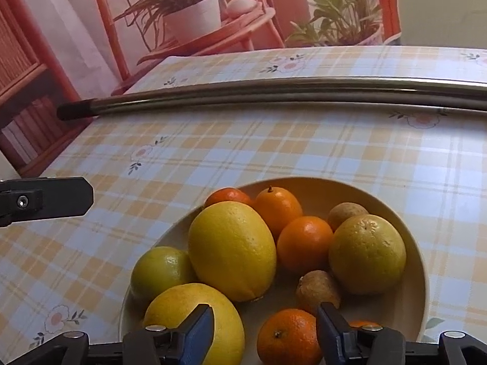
(1) Turning the picture 90 degrees clockwise into portrait, which half would hold the greenish-yellow fruit seen at (x=368, y=253), the top or bottom?
Solution: Bottom.
(2) Stitching this image onto the right end of a panorama, would the bowl seen at (x=418, y=274) sit nearer the stitch line than the far edge?
Solution: No.
(3) With x growing to the right, is centre_x minus the bowl seen at (x=418, y=274)'s x less than zero?
Solution: Yes.
